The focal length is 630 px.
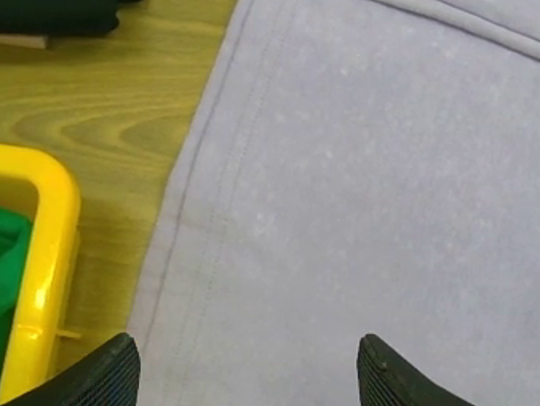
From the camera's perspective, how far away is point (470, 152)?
288 millimetres

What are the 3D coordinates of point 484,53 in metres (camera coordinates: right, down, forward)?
(0.100, -0.069, 0.300)

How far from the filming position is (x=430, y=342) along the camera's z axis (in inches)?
10.50

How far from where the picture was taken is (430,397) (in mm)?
100

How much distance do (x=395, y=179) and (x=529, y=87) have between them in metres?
0.078

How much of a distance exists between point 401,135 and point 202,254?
0.347 ft

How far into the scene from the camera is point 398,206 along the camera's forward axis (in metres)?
0.282

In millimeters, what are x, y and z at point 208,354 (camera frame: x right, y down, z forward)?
(-27, 65, 266)

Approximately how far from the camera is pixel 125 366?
0.131 m

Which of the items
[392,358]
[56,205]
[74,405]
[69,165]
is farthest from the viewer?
[69,165]

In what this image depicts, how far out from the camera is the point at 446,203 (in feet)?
0.926

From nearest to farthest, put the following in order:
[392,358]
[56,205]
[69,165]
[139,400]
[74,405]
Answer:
[74,405], [392,358], [56,205], [139,400], [69,165]

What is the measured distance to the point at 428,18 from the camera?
304 millimetres

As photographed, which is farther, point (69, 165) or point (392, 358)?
point (69, 165)

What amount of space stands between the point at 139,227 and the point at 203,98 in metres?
0.067

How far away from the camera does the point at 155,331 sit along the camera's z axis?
268 mm

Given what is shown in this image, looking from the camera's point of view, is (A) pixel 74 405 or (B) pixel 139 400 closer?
(A) pixel 74 405

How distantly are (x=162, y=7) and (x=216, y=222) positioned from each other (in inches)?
4.33

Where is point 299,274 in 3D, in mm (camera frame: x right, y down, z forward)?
(13, 32, 275)

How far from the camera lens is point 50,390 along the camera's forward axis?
0.104 metres

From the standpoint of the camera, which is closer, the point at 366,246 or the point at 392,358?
the point at 392,358

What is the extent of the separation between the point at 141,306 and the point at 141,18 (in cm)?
13.8

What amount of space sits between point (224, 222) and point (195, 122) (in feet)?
0.163
